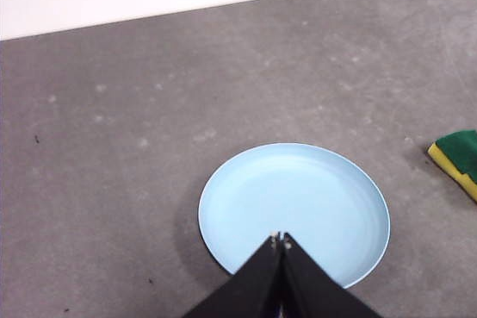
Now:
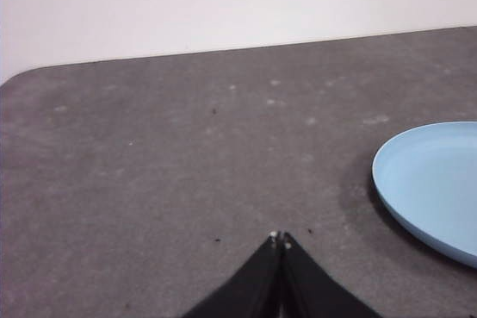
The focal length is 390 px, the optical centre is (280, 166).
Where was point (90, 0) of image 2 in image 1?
out of view
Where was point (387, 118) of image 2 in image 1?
[215, 132]
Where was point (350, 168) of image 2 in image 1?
[183, 201]
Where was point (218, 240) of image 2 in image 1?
[67, 310]
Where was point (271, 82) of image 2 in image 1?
[96, 87]
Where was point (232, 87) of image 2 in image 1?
[53, 99]
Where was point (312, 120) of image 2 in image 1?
[145, 141]
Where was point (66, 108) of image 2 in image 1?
out of view
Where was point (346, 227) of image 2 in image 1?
[181, 269]
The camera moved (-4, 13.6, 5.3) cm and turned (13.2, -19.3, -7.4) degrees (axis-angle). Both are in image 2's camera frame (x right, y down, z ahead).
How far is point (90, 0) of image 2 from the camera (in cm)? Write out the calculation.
Same point in image 1: out of view, so can't triangulate
Estimated depth ≈ 68.1 cm
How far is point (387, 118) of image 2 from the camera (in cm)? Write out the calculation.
Same point in image 1: (215, 132)
Lens distortion: small
Corrected for the turn = (215, 132) rotated by (-13.2, 19.3, 7.4) degrees = (347, 223)
Parallax in y = 223 − 118 = 105 px
Pixels from centre = 223 − 166 = 57 px
Depth = (focal length × move down − pixels from centre × move ahead) / parallax = (390 × 13.6 − 57 × 5.3) / 105 = (5304 − 302.1) / 105 = 5001.9 / 105 = 47.6 cm
